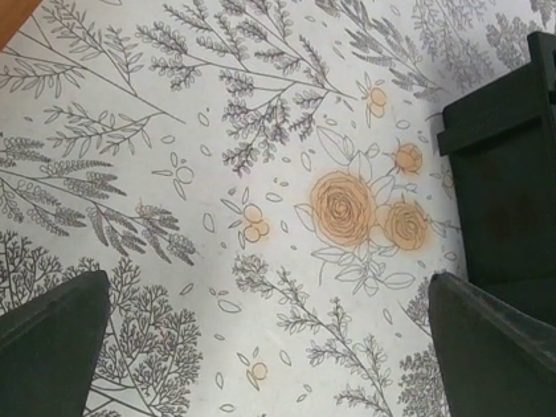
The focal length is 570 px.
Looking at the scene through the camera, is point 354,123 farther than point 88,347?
Yes

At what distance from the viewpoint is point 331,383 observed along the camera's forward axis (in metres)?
0.27

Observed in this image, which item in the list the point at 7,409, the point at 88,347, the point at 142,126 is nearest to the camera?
the point at 7,409

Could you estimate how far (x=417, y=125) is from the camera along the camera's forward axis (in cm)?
33.0

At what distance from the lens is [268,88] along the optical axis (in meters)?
0.29

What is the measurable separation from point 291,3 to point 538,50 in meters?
0.13

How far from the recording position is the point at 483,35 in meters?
0.37

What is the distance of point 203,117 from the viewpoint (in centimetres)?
27.0

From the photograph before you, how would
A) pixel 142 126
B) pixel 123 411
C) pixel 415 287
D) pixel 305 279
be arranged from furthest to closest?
pixel 415 287, pixel 305 279, pixel 142 126, pixel 123 411

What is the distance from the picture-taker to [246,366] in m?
0.25

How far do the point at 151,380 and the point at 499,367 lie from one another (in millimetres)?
165

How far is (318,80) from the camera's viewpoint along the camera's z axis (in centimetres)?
30.5

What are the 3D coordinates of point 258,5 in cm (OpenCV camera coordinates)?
(-1.0, -10.6, 29.8)

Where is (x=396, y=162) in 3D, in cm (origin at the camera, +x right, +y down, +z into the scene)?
(6.6, -2.6, 31.6)

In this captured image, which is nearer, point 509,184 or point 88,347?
point 88,347

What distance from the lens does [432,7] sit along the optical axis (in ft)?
1.17

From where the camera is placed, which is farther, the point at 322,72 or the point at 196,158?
the point at 322,72

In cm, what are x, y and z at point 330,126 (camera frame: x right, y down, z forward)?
(2.7, -4.3, 30.2)

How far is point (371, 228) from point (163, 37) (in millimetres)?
141

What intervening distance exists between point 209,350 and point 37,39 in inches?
6.01

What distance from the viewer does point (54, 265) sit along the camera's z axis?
0.23m

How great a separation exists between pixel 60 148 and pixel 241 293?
0.328 feet

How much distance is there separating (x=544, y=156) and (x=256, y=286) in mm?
150
